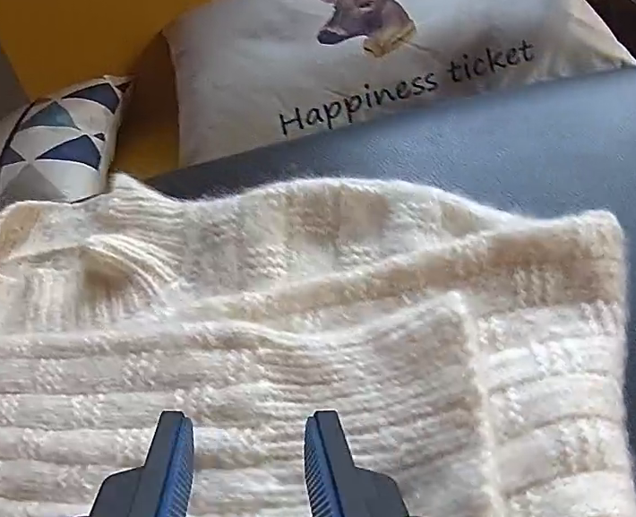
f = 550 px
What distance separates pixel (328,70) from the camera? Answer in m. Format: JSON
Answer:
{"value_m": 0.545}
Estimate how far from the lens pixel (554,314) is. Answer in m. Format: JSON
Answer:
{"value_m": 0.166}
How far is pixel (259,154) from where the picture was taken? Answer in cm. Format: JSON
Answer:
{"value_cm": 30.6}
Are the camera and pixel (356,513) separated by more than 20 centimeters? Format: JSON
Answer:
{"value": false}
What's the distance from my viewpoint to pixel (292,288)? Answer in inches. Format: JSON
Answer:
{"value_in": 7.8}
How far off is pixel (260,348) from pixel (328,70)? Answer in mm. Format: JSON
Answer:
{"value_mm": 431}
